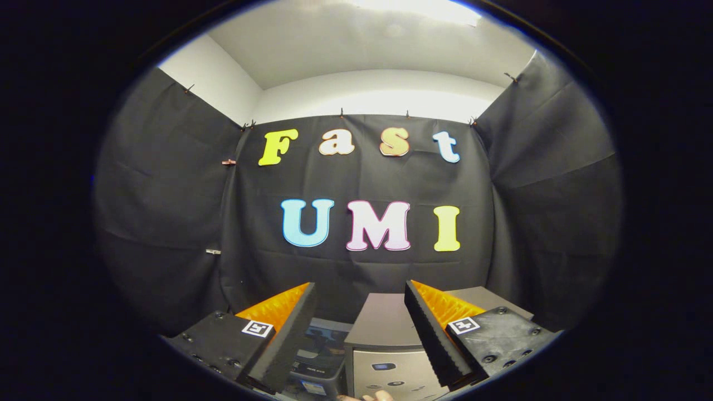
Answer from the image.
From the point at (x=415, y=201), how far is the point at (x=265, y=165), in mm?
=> roughly 1034 millimeters
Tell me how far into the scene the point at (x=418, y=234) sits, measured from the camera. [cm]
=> Its depth is about 96 centimeters.
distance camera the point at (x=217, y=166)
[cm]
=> That's 100 centimeters.
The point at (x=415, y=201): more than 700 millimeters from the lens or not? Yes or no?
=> yes
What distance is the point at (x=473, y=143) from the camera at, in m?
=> The camera is 1.05 meters from the point at (x=473, y=143).
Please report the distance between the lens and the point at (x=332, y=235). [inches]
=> It's 39 inches away.
